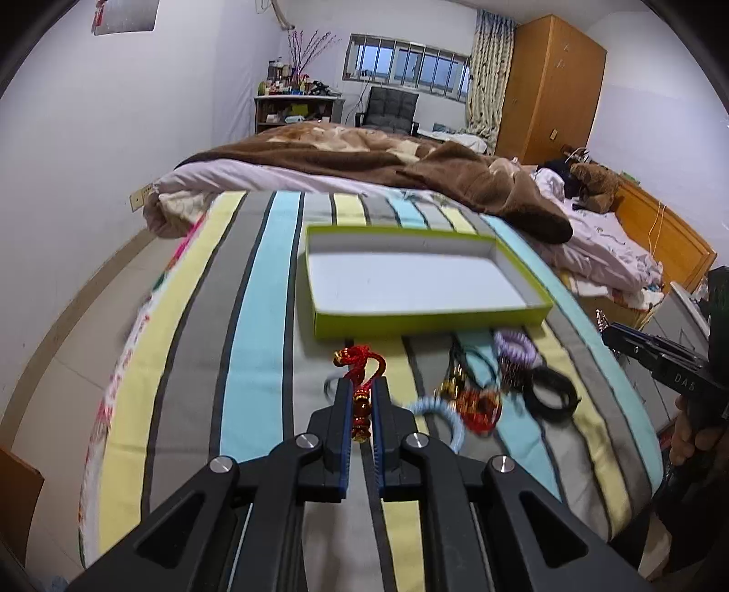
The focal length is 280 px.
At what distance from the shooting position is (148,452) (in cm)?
13.5

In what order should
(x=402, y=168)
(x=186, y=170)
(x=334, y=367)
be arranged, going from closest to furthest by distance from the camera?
1. (x=334, y=367)
2. (x=186, y=170)
3. (x=402, y=168)

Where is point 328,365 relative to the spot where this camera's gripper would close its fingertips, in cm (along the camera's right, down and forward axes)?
(-2.4, 0.6, 8.8)

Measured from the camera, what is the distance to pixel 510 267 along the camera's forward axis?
0.35m

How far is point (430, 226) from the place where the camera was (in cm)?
43.2

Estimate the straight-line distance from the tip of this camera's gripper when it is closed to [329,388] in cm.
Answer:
8.0

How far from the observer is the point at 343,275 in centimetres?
30.3

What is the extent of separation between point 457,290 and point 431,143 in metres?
1.41

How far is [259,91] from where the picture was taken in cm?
176.0

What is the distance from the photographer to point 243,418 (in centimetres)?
17.3

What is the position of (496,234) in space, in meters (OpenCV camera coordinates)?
(0.258, -0.150, 0.470)

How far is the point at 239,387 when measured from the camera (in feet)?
0.62

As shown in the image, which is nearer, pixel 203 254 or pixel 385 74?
pixel 203 254

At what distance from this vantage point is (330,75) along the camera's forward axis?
1.93 meters

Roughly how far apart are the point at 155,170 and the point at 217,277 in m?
1.39

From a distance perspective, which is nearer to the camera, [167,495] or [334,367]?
[167,495]

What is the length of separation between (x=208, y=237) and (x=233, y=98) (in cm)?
203.0

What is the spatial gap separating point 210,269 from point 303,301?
12.0 centimetres

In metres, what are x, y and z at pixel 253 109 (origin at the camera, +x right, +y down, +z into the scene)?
(-0.921, -1.771, 1.822)

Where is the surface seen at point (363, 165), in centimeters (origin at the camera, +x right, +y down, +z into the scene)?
(1.2, -45.3, 76.8)

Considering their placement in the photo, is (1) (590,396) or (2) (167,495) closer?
(2) (167,495)

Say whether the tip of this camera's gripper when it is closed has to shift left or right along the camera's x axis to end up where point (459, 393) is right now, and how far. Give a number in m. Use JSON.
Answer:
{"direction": "right", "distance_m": 0.080}

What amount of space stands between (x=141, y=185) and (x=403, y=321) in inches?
58.80

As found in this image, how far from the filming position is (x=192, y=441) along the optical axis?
0.495 ft

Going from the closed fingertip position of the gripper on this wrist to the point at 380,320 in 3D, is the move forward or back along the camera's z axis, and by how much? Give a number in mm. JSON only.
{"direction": "forward", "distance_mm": 97}

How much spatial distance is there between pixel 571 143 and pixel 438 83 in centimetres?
136.6

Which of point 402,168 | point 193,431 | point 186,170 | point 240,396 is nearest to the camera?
point 193,431
